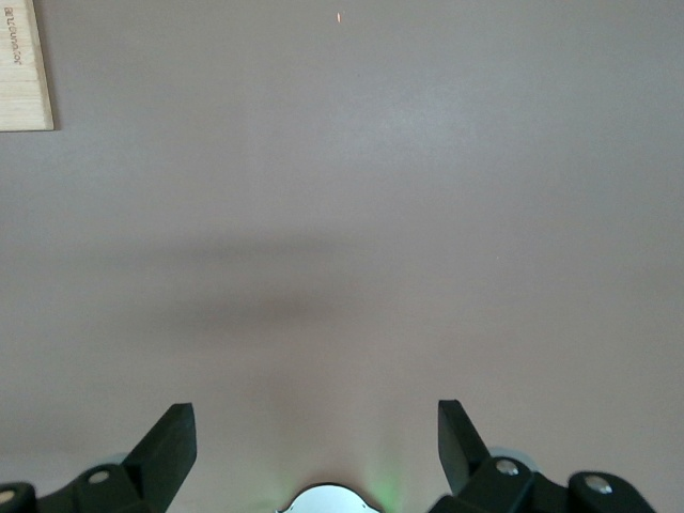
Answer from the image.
What is the depth value of the surface at (x=207, y=157)?
Answer: 60.0 cm.
What depth would a depth sensor at the camera report for the surface at (x=226, y=83)?
Answer: 57.8 cm.
The surface at (x=584, y=232) is how far from the camera?
Answer: 62.0 cm.
What is the true 3D distance from the surface at (x=226, y=83) to the surface at (x=405, y=44)?
Answer: 25.6 cm.
